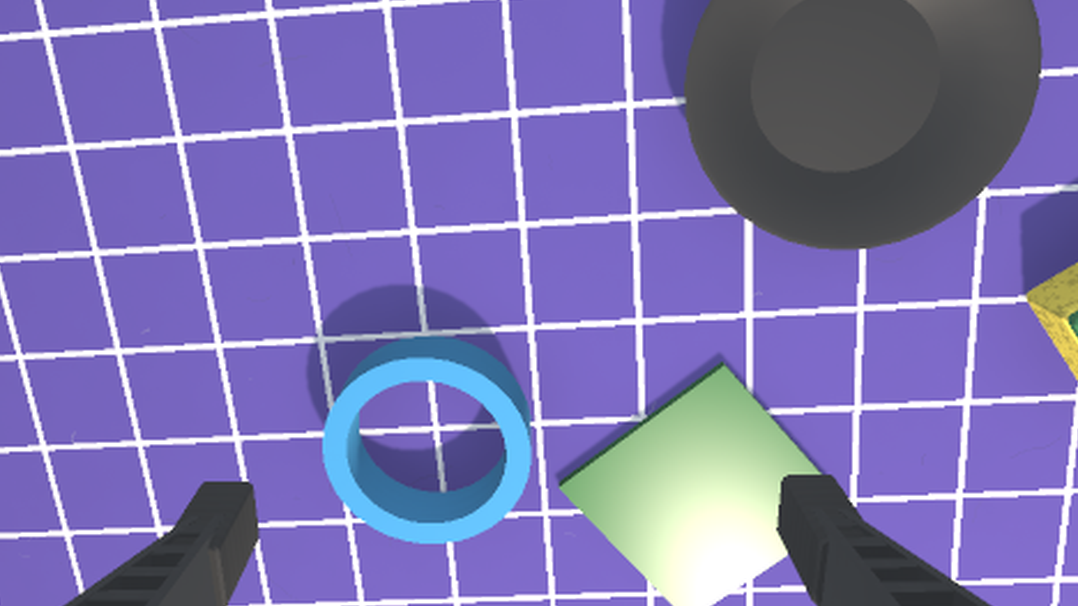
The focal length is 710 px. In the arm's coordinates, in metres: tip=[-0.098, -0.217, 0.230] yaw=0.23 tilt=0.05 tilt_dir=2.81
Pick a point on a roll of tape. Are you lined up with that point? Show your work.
Roll of tape: pixel (424, 505)
Where the gripper would land: (531, 211)
Offset right in the picture ≈ -0.055 m
Offset up in the picture ≈ -0.150 m
Picture right, in the arm's axes = (cos(yaw), sin(yaw)) = (cos(0.23), sin(0.23)) = (0.974, 0.228)
Picture up, in the arm's axes = (-sin(yaw), cos(yaw)) = (-0.228, 0.974)
Move = offset right · picture right + offset up · picture up = -0.055 · (0.974, 0.228) + (-0.150) · (-0.228, 0.974) = (-0.019, -0.159) m
New position = tip + move = (-0.098, -0.217) + (-0.019, -0.159) = (-0.117, -0.376) m
Distance to move = √((-0.019)² + (-0.159)²) = 0.160 m
Lined up (within 0.02 m)? 0.160 ≥ 0.02, so no
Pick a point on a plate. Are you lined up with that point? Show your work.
Plate: pixel (862, 74)
Where the gripper would land: (531, 211)
Offset right in the picture ≈ 0.142 m
Offset up in the picture ≈ 0.060 m
Picture right, in the arm's axes = (cos(yaw), sin(yaw)) = (cos(0.23), sin(0.23)) = (0.974, 0.228)
Picture up, in the arm's axes = (-sin(yaw), cos(yaw)) = (-0.228, 0.974)
Move = offset right · picture right + offset up · picture up = 0.142 · (0.974, 0.228) + 0.060 · (-0.228, 0.974) = (0.125, 0.091) m
New position = tip + move = (-0.098, -0.217) + (0.125, 0.091) = (0.027, -0.126) m
Distance to move = √(0.125² + 0.091²) = 0.155 m
Lined up (within 0.02 m)? 0.155 ≥ 0.02, so no
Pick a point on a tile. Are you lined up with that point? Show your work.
Tile: pixel (694, 491)
Where the gripper would land: (531, 211)
Offset right in the picture ≈ 0.080 m
Offset up in the picture ≈ -0.145 m
Picture right, in the arm's axes = (cos(yaw), sin(yaw)) = (cos(0.23), sin(0.23)) = (0.974, 0.228)
Picture up, in the arm's axes = (-sin(yaw), cos(yaw)) = (-0.228, 0.974)
Move = offset right · picture right + offset up · picture up = 0.080 · (0.974, 0.228) + (-0.145) · (-0.228, 0.974) = (0.111, -0.123) m
New position = tip + move = (-0.098, -0.217) + (0.111, -0.123) = (0.013, -0.340) m
Distance to move = √(0.111² + (-0.123)²) = 0.166 m
Lined up (within 0.02 m)? 0.166 ≥ 0.02, so no
